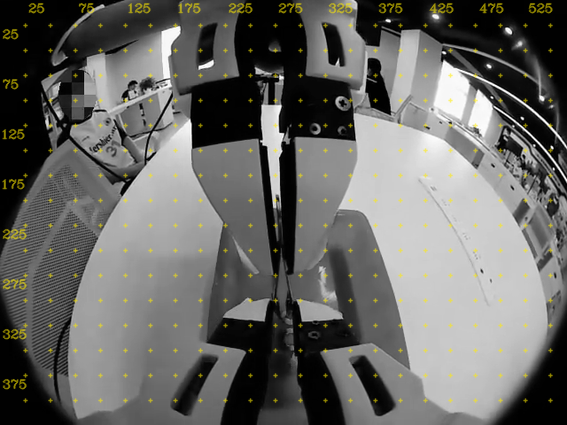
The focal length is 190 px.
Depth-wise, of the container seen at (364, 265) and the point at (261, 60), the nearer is the point at (261, 60).
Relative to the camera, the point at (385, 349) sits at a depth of 9.0 cm.
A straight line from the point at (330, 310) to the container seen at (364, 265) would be 7.0 cm long.
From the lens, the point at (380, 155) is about 36.8 cm away.
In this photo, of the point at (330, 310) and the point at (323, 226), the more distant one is the point at (330, 310).
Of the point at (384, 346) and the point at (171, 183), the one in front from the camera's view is the point at (384, 346).
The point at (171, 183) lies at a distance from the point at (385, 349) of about 33.4 cm.
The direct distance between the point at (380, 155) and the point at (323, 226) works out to 39.4 cm.
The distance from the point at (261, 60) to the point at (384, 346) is 19.6 cm.
